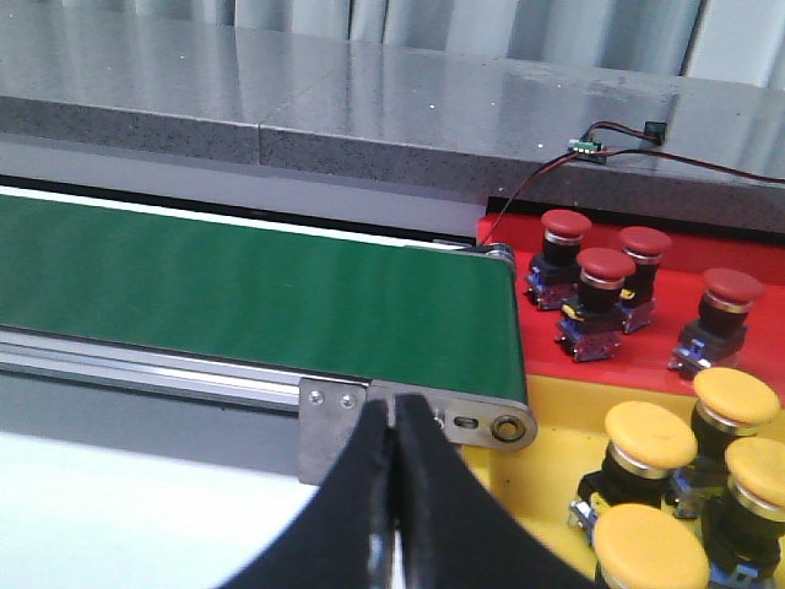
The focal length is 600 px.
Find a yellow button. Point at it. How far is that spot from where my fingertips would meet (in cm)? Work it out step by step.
Where the fingertips would meet: pixel (403, 446), depth: about 11.7 cm
Yellow button: pixel (647, 551), depth: about 21.2 cm
Forward = object depth - fingertip depth = 21.2 - 11.7 = 9.5 cm
Right of the fingertips: about 8.7 cm
Down from the fingertips: about 6.2 cm
Straight-line distance = sqrt(forward^2 + right^2 + down^2) = sqrt(9.5^2 + 8.7^2 + 6.2^2) = 14.3 cm
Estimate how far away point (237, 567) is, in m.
0.28
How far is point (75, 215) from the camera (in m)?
0.42
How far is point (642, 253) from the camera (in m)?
0.44
